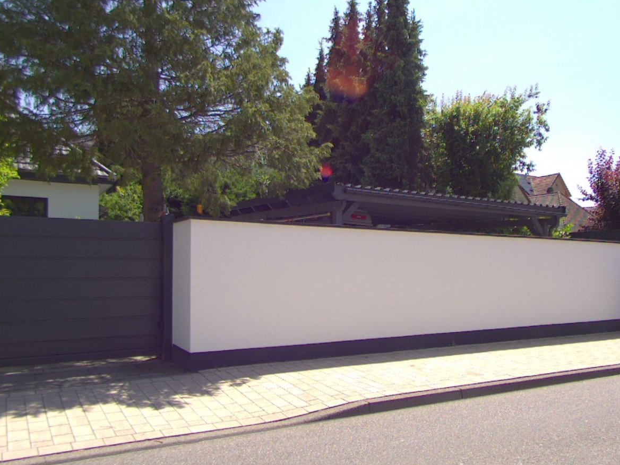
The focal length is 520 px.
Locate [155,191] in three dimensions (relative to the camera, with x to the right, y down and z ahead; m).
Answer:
(-2.60, -0.66, 8.82)

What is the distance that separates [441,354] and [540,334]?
3163mm

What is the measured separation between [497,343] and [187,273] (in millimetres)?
5320

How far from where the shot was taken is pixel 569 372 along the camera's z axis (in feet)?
23.4

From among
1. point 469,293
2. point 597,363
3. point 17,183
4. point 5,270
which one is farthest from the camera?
point 17,183

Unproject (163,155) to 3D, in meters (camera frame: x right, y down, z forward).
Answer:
(-1.92, -0.97, 6.90)

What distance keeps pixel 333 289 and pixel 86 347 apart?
340 cm

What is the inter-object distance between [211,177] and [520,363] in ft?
24.0

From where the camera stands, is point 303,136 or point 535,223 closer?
point 303,136

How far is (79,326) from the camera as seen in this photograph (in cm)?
660

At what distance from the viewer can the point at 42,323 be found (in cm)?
637

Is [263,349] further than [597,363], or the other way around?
[597,363]

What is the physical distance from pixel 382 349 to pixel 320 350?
1.09 meters

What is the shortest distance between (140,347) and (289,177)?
349cm

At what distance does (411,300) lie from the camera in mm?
8390

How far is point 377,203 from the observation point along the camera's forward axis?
1030 cm

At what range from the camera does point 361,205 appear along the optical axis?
1101cm

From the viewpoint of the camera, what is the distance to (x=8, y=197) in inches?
739

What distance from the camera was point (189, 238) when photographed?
651 cm

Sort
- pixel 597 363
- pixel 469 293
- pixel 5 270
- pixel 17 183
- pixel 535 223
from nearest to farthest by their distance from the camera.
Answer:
1. pixel 5 270
2. pixel 597 363
3. pixel 469 293
4. pixel 535 223
5. pixel 17 183

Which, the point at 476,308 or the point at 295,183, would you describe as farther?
the point at 476,308

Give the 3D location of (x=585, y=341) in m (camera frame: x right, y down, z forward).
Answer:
(4.88, 1.87, 9.23)

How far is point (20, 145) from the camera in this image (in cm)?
698
